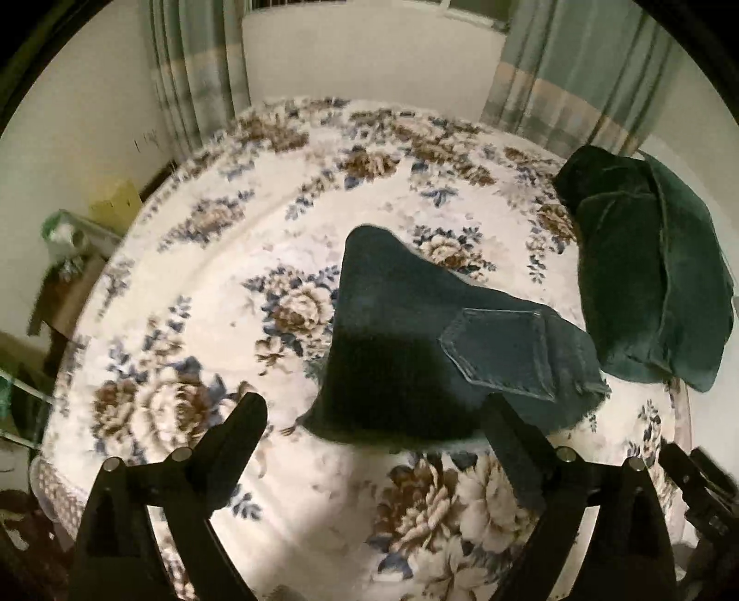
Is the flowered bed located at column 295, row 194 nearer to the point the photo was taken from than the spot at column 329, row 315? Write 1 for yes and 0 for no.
0
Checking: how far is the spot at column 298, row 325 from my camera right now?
~45.7 cm
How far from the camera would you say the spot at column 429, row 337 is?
~25.6 cm
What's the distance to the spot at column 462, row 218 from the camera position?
~63.0 cm
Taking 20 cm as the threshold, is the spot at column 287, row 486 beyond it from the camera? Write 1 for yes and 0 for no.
1
